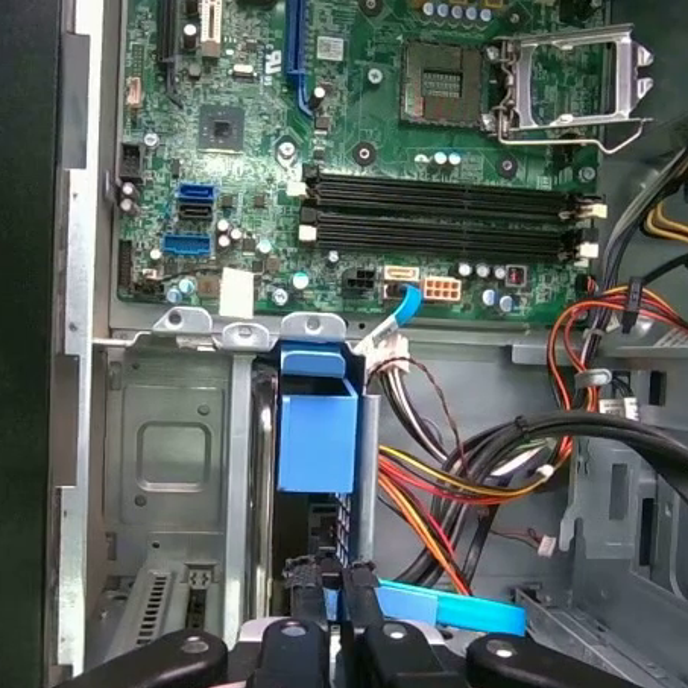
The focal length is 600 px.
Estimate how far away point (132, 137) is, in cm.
29.3
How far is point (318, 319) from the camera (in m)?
0.160
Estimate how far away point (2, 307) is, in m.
0.138
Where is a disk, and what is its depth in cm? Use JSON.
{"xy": [319, 426], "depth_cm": 16.3}
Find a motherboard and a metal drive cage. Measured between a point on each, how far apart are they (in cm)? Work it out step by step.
Motherboard: at (403, 137), depth ≈ 30.7 cm
Metal drive cage: at (160, 454), depth ≈ 31.5 cm
Difference in the image plane ≈ 20.6 cm
Depth difference = 31.5 − 30.7 = 0.8 cm
Straight-line distance = √(difference in the image plane² + depth difference²) = √(20.6² + 0.8²) = 20.6 cm
